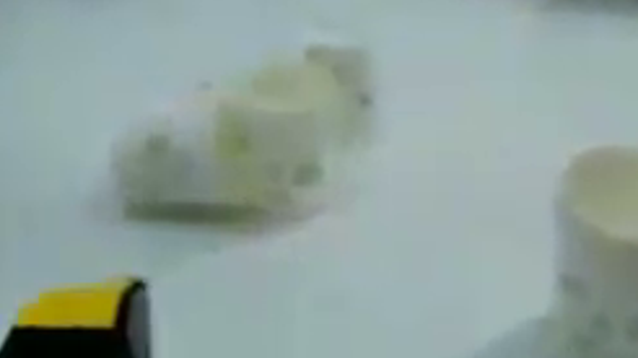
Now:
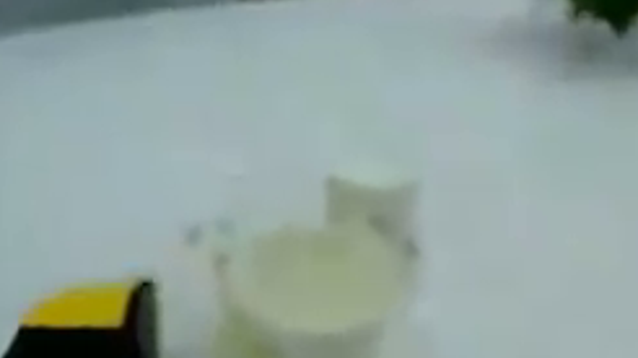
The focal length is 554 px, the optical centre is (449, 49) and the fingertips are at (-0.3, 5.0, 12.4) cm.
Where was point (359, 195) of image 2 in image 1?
[339, 79]
